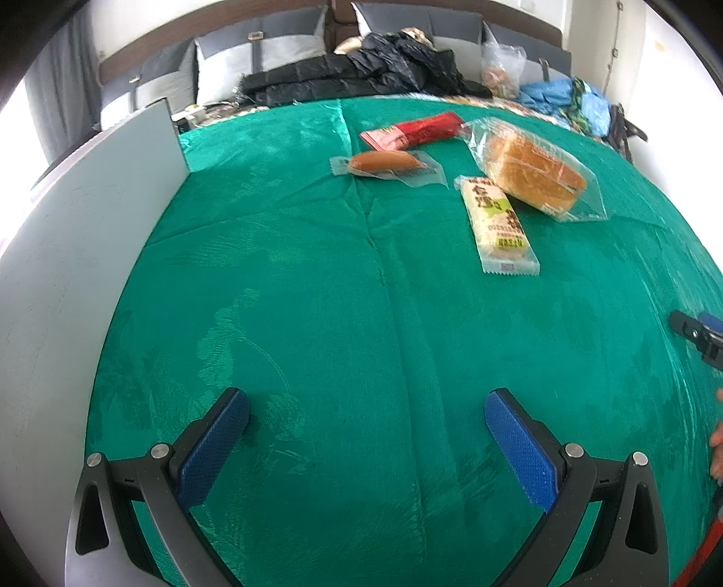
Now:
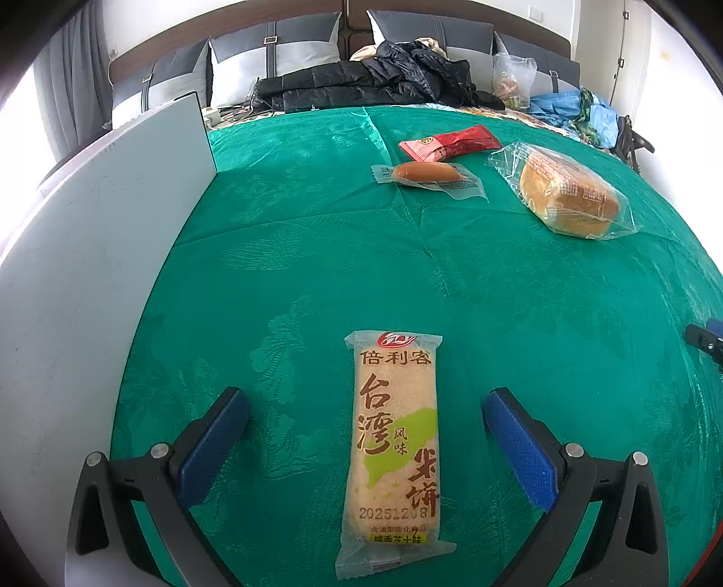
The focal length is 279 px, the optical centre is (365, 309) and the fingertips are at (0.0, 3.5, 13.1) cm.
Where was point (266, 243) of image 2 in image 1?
[224, 240]
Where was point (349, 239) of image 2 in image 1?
[295, 233]
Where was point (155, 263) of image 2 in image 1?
[127, 262]
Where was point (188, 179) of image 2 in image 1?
[159, 182]
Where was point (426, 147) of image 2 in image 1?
[387, 137]
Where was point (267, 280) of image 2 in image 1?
[223, 275]
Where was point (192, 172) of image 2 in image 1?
[162, 175]
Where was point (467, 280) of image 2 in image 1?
[408, 269]
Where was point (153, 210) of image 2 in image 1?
[123, 214]
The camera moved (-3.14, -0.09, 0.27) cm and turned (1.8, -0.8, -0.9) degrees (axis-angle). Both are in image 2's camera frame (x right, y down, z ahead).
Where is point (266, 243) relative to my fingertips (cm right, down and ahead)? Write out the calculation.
Match in image 1: (224, 240)
Lens distortion: too large to triangulate
Depth: about 17.1 cm
Right of the camera: about -6.5 cm
Down from the camera: about -4.3 cm
From the fingertips = (right, down, depth) - fingertips = (-6.5, -4.3, 17.1) - (0.0, 3.5, 13.1) = (-6.5, -7.8, 4.0) cm
Between the fingers? no
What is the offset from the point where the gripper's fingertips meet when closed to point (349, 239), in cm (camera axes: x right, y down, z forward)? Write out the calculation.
Match in image 1: (295, 233)
Lens distortion: small
Corrected for the turn = (295, 233) rotated by (-1.8, 0.8, 0.9) degrees = (301, 242)
Parallax in x = 301 - 349 = -48 px
Pixels from centre = 301 - 365 = -64 px
Depth = (focal length * move right - pixels from centre * move ahead) / parallax = (279 * (-3.14) - (-64) * 0.27) / (-48) = (-876.06 - (-17.28)) / (-48) = -858.78 / (-48) = 17.9 cm
Right of the camera = (x - centre x) * depth / focal length = (349 - 365) * 17.9 / 279 = -1.0 cm
Down from the camera = (y - centre y) * depth / focal length = (239 - 309) * 17.9 / 279 = -4.5 cm
From the fingertips = (right, down, depth) - fingertips = (-1.0, -4.5, 17.9) - (0.0, 3.5, 13.1) = (-1.0, -8.0, 4.8) cm
Between the fingers? no
